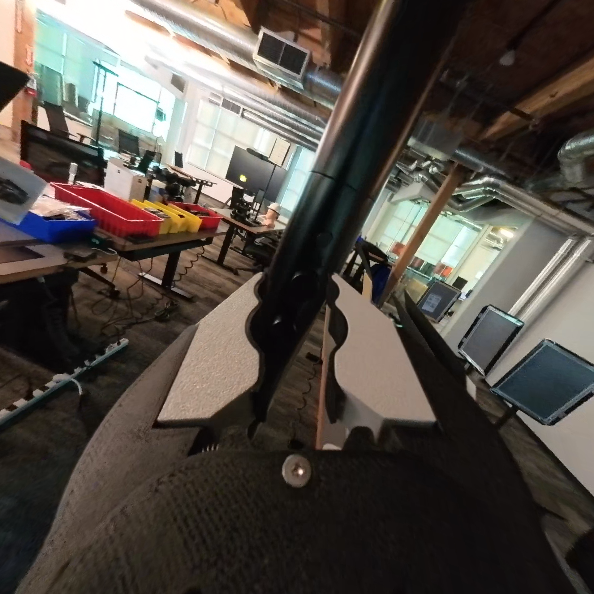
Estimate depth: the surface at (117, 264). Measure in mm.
Somewhere near 2480 mm.
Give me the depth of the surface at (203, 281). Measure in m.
That's 2.960 m.
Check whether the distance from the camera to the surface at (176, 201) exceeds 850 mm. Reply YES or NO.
YES
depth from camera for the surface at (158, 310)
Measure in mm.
I'd estimate 2125 mm.
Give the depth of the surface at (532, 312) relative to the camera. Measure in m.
About 3.599 m.
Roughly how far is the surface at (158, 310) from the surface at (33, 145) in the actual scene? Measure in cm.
My estimate is 134.6 cm.
